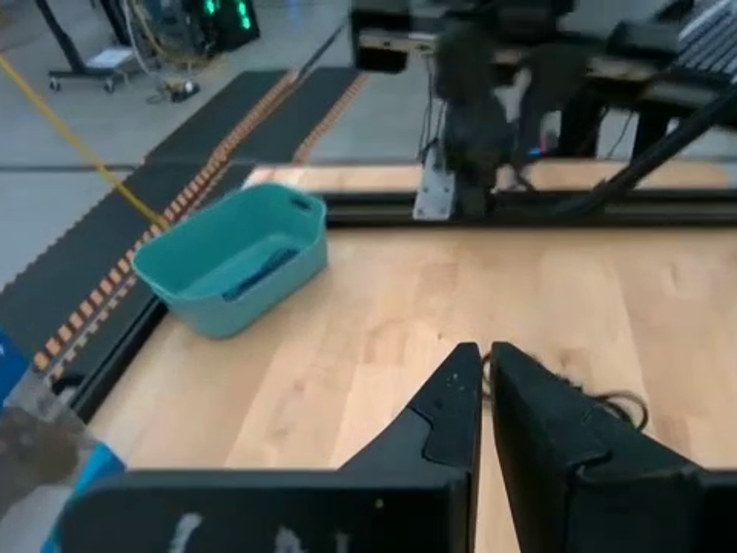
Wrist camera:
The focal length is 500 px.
Before I pick it up, is the teal bin wider than 10 cm? Answer yes or no.
yes
